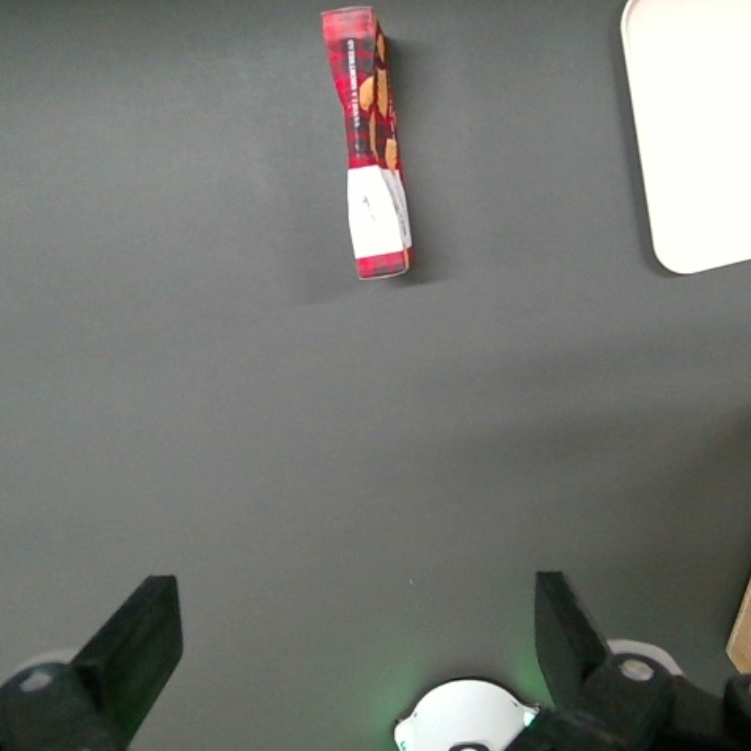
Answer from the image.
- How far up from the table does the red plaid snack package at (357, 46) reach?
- 11.8 centimeters.
